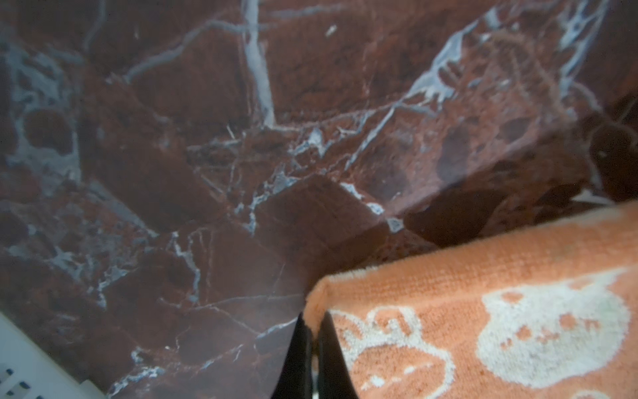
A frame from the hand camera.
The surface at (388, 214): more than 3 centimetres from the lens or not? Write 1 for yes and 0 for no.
1
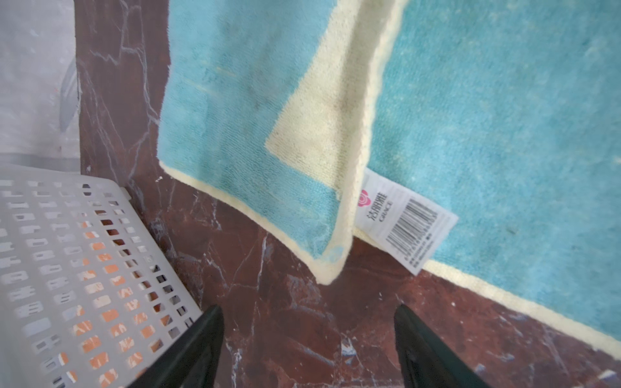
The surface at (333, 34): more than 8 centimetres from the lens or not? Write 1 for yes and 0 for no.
1
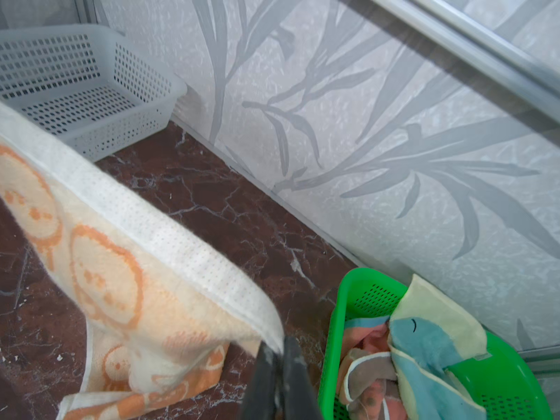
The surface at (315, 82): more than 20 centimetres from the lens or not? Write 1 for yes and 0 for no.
1
